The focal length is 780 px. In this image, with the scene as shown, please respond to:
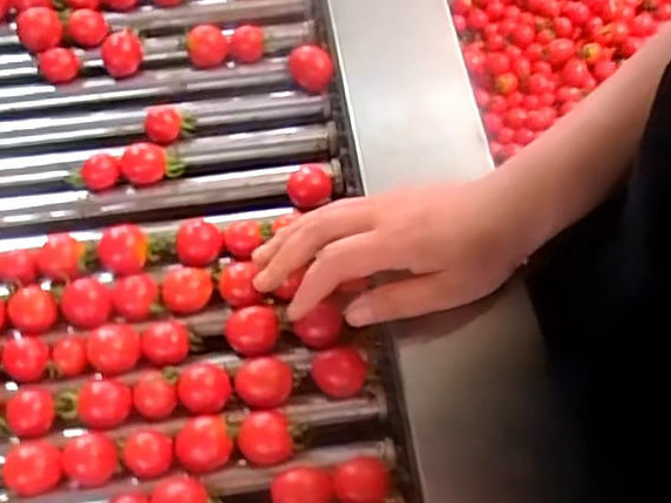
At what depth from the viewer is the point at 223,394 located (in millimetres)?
442

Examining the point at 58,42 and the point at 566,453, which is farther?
the point at 58,42

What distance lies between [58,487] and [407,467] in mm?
195

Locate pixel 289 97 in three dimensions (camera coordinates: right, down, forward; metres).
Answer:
(-0.034, -0.109, 0.546)

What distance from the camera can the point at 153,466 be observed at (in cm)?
42.5

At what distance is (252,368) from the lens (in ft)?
1.444

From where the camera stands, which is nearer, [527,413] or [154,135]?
[527,413]

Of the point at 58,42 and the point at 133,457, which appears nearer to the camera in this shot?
the point at 133,457

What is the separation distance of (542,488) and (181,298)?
23.1cm

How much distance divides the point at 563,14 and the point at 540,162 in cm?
66.4

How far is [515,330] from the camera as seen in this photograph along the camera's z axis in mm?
450

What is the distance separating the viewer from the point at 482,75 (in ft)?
3.381

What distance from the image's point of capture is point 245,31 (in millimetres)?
548

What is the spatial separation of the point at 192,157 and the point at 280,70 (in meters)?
0.095

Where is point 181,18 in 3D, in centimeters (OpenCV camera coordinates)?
(-11.7, -17.6, 57.7)

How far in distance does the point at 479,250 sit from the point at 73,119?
0.301 m

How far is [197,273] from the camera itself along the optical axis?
467 millimetres

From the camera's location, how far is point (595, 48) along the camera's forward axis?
99.4 centimetres

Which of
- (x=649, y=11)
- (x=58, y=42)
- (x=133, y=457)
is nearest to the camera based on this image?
(x=133, y=457)

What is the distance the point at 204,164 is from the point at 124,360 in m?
0.149

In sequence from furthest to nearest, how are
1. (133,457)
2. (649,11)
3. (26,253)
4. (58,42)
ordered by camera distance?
1. (649,11)
2. (58,42)
3. (26,253)
4. (133,457)

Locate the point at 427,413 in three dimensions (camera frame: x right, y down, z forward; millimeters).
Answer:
(51, 91, 444)

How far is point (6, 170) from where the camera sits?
51.8 centimetres
